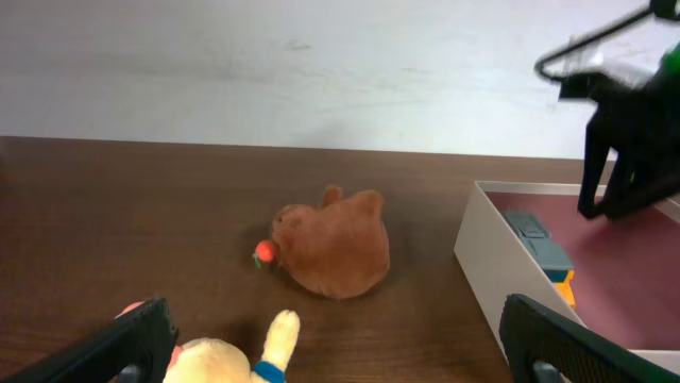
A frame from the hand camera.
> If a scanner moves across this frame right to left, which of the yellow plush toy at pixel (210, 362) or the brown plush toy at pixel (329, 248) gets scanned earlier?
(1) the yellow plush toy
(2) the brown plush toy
2
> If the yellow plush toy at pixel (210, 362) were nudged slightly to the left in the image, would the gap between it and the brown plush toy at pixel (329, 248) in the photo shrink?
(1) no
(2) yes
1
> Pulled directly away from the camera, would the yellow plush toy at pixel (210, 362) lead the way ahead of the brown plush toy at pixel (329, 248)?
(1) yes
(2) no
2
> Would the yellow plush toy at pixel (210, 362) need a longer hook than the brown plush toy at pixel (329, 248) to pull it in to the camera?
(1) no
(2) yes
1
